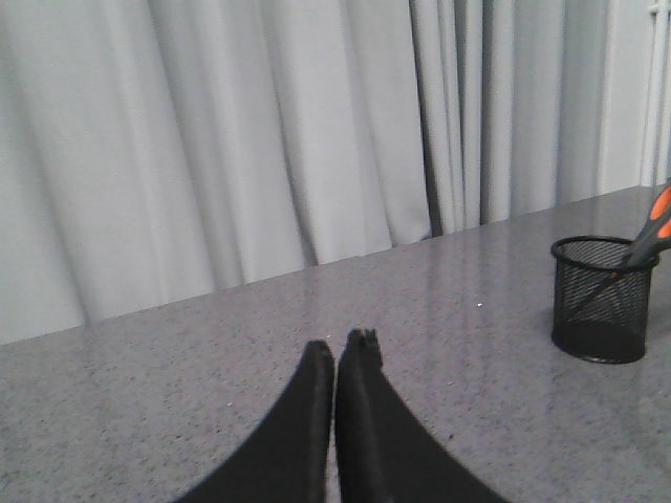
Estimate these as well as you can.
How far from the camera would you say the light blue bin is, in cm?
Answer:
no light blue bin visible
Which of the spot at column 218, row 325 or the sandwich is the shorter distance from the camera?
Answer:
not visible
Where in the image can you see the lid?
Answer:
not in view
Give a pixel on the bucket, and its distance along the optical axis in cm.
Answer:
column 600, row 304, 46.5 cm
